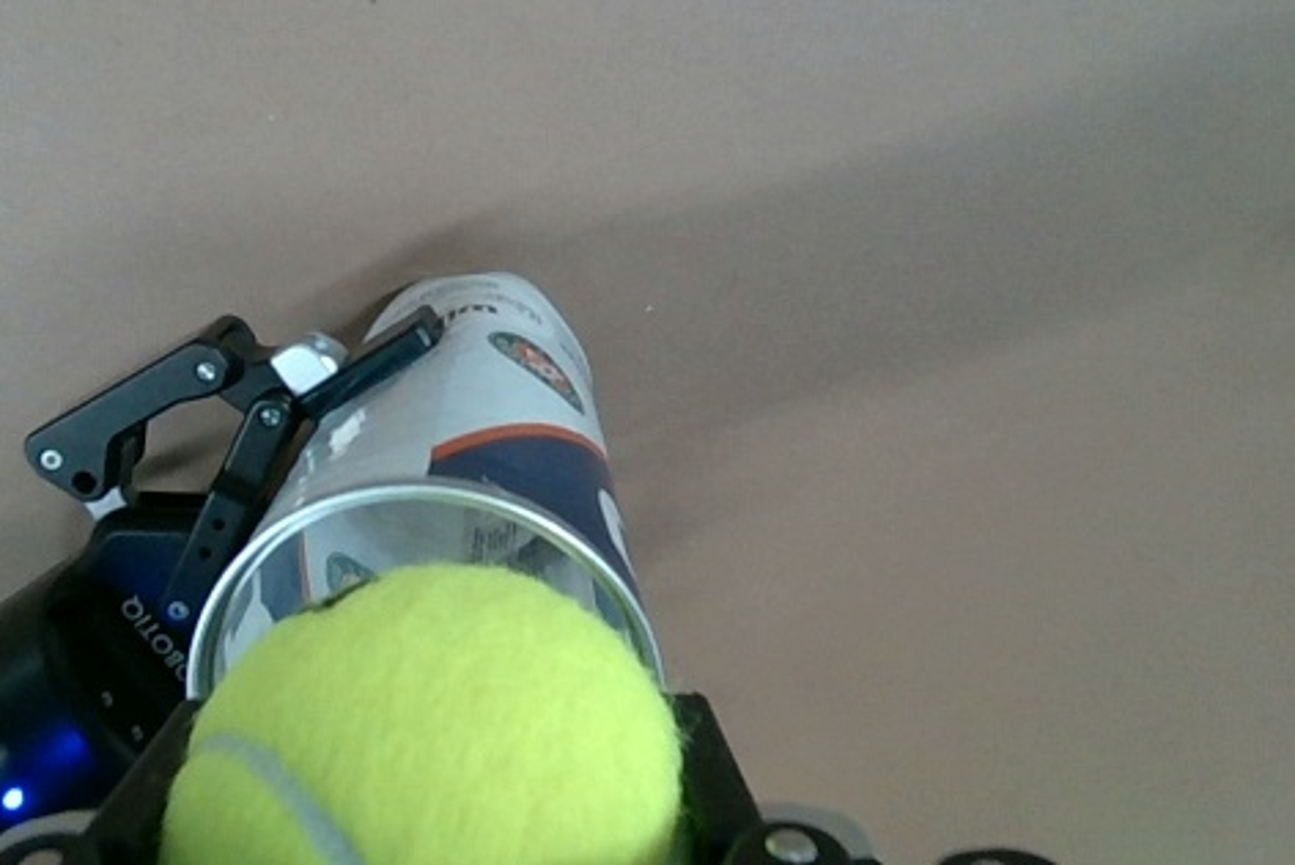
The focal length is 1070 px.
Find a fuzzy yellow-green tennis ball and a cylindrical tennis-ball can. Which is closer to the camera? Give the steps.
Fuzzy yellow-green tennis ball: pixel (426, 800), depth ≈ 10.8 cm
Cylindrical tennis-ball can: pixel (473, 457), depth ≈ 17.6 cm
Comparison: 10.8 < 17.6
Closer to the camera: fuzzy yellow-green tennis ball
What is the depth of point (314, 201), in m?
0.353
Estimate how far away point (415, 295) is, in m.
0.330
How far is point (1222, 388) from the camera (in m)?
0.380
